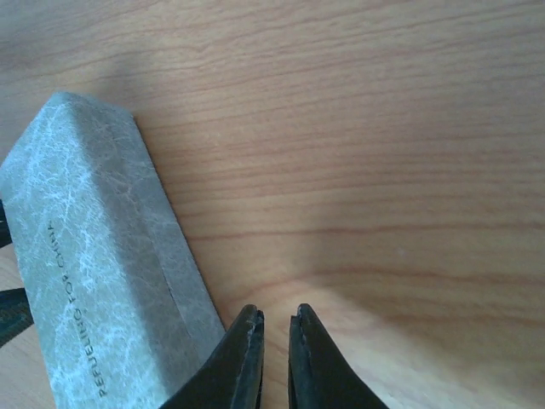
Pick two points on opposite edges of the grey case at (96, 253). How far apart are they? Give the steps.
Actual span ≈ 6.9 cm
Edge pixels: (21, 274), (181, 230)
Span in the image = √((181 - 21)² + (274 - 230)²) = 166 px
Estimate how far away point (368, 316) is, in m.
0.100
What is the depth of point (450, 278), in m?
0.089
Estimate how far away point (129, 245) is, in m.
0.111
